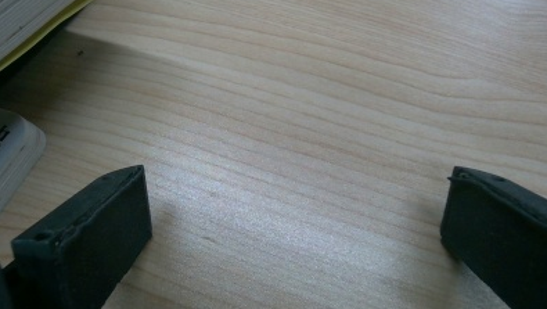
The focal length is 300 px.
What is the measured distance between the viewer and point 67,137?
111mm

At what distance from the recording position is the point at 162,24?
0.452 feet

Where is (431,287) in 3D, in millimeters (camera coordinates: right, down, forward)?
(47, 39, 89)

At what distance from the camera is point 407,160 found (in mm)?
108

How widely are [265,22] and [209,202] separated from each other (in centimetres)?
8.8

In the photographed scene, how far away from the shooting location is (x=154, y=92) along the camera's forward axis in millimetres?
120

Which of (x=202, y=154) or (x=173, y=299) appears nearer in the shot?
(x=173, y=299)

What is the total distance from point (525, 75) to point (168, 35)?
154mm

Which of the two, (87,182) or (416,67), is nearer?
(87,182)

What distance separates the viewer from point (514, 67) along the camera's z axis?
0.420 ft

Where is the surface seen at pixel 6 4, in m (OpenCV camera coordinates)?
(-0.065, -0.037, 0.072)

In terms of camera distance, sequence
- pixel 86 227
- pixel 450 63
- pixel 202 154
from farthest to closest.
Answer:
pixel 450 63 → pixel 202 154 → pixel 86 227

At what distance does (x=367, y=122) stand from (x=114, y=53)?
11.1 centimetres

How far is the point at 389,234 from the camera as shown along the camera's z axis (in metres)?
0.10

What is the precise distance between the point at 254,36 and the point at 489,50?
0.10 metres

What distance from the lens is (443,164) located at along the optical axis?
0.11 m

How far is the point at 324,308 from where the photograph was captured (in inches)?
3.40
